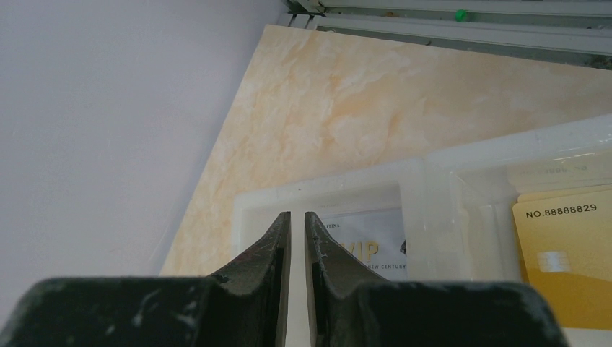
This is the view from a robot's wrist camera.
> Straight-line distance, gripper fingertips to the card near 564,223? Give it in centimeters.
Approximately 11.8 cm.
